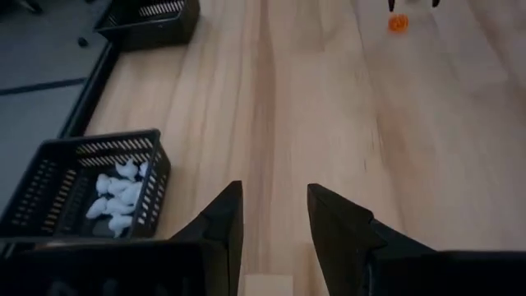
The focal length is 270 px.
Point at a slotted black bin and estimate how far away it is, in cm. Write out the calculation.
Location: (149, 24)
Edge pixels: (95, 25), (195, 25)
Apparent size = 195 − 95 = 100 px
True size ≈ 15.6 cm
Distance = focal length × true size / apparent size = 270 × 15.6 / 100 = 42.1 cm
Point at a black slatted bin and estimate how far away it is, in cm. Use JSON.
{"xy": [55, 196], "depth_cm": 30.3}
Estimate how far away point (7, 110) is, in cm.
192.1
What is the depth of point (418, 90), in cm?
28.9
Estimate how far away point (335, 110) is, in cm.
29.9
